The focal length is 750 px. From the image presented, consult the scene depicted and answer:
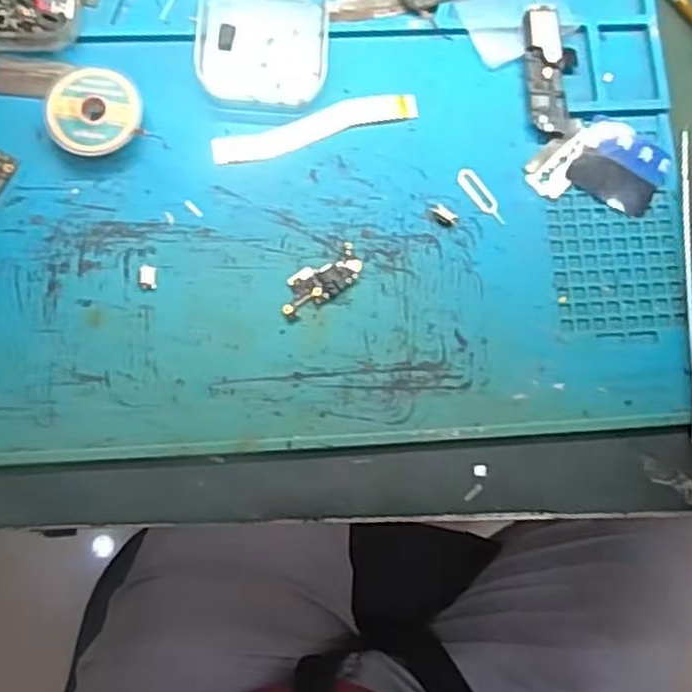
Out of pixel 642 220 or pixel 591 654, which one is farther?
pixel 591 654

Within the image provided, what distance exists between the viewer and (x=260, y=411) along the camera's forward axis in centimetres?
34.4

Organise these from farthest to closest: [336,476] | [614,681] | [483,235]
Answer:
[614,681] > [483,235] > [336,476]

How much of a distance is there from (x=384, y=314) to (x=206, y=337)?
0.085m

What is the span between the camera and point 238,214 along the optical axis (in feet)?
1.197

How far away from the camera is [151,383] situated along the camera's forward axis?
0.343 meters

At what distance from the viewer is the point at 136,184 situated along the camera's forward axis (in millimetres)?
363

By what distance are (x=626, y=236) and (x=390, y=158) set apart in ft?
0.403

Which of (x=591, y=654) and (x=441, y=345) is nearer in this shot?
(x=441, y=345)

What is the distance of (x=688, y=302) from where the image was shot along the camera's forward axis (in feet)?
1.205

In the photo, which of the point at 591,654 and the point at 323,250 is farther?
the point at 591,654

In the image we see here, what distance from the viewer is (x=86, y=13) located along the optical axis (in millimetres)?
375

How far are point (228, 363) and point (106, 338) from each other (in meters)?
0.058

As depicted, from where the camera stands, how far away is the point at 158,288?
0.353 m

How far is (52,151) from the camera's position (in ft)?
1.187

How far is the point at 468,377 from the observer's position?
35.6 centimetres

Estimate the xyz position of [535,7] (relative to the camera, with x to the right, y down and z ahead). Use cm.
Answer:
(9.6, -17.2, 39.6)

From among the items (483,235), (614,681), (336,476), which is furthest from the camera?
(614,681)

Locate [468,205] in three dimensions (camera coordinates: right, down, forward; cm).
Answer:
(6.0, -6.9, 37.7)

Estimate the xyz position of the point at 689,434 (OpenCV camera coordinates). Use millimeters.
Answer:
(158, 41, 353)

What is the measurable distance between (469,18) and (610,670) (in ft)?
1.501

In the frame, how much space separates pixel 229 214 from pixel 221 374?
0.078 m

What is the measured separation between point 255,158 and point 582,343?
182mm
